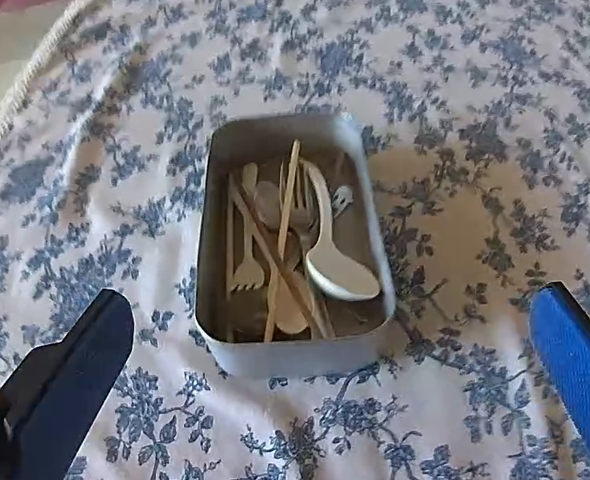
### Do you see a white spoon anywhere? Answer yes or no.
yes

### Measured from the camera, is the point at (x=103, y=211) farther than the point at (x=154, y=133)? Answer yes or no.
no

### What is the distance between the camera and the tablecloth at (x=495, y=121)? Reply in plain English. Answer "can't see it" if you can't see it.
The tablecloth at (x=495, y=121) sits about 473 mm away.

### Report the depth value at the point at (x=80, y=61). Reply in plain English.
Around 597 mm.

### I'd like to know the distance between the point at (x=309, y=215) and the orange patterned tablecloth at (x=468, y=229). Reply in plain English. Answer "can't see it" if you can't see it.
can't see it

